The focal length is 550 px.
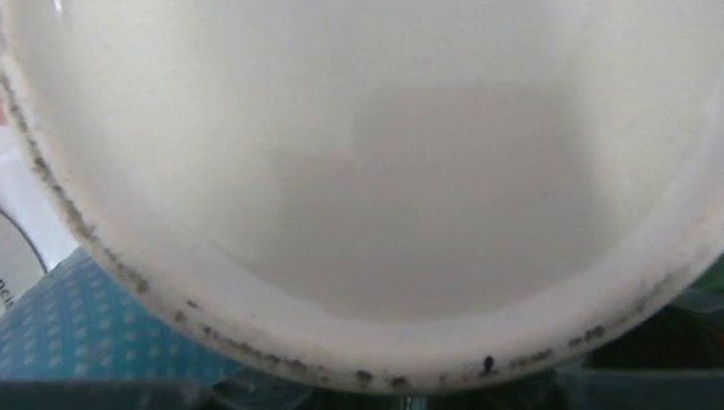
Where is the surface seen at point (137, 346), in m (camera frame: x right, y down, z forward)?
(-0.054, 0.034, 0.137)

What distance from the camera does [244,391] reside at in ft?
0.241

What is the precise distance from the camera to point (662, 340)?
11.1cm

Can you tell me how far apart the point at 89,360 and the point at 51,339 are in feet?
0.040

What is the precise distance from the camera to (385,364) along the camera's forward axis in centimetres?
6.8

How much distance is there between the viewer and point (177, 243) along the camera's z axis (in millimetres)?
74

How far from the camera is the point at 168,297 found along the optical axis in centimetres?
7.2

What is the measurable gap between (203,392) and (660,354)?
102 mm

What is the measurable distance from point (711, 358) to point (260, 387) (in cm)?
8.9

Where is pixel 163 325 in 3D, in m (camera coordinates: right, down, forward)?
(-0.050, 0.031, 0.144)

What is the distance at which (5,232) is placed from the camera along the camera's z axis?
0.226 metres

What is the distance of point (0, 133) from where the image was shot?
22.2 centimetres

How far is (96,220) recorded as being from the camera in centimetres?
7.3

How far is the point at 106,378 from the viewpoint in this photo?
0.131m

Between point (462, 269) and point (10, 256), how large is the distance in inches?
8.31

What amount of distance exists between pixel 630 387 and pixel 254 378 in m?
0.059

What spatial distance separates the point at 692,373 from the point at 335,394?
0.063 meters

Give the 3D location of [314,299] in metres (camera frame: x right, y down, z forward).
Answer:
(-0.006, 0.012, 0.072)
